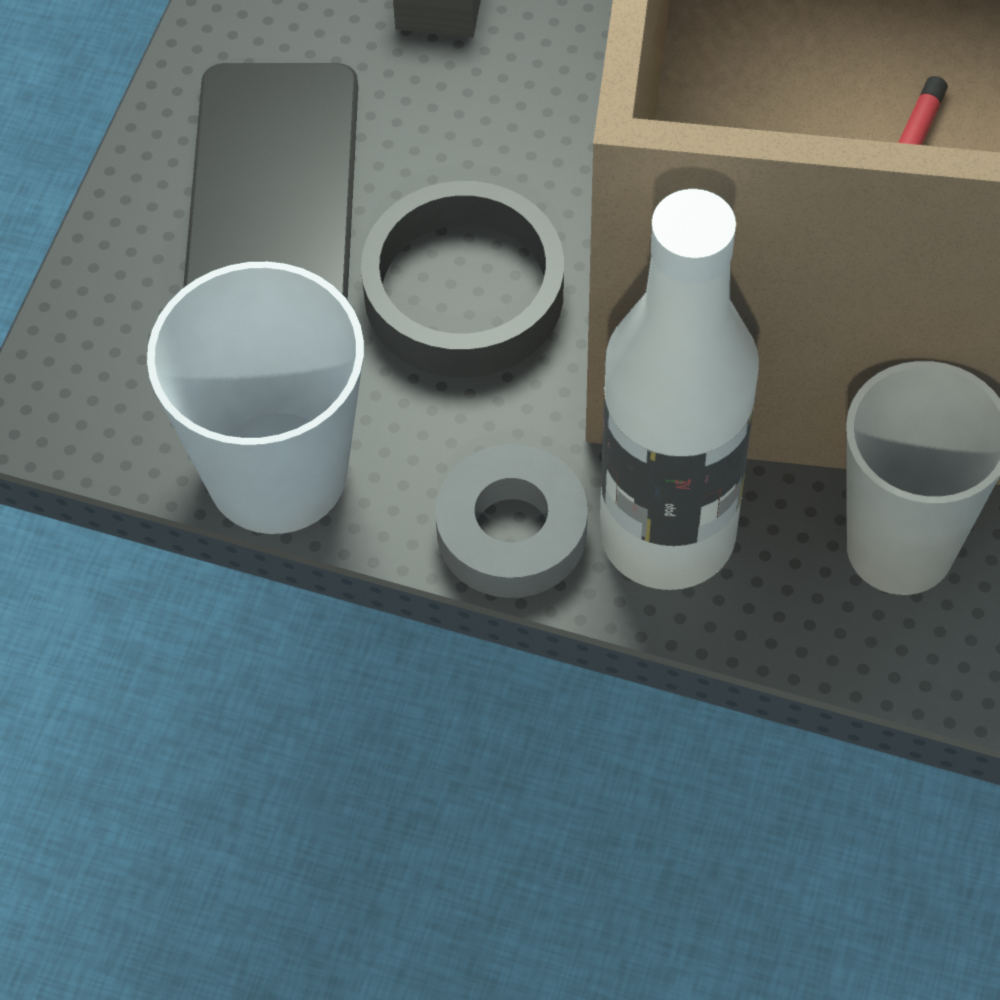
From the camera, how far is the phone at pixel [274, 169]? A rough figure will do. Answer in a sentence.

The camera is separated from the phone at pixel [274, 169] by 124cm.

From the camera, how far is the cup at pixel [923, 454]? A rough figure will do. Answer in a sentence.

The camera is separated from the cup at pixel [923, 454] by 112cm.

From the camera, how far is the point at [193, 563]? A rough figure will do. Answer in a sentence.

The camera is separated from the point at [193, 563] by 207cm.

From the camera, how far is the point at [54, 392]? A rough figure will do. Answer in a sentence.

The camera is separated from the point at [54, 392] by 119cm.

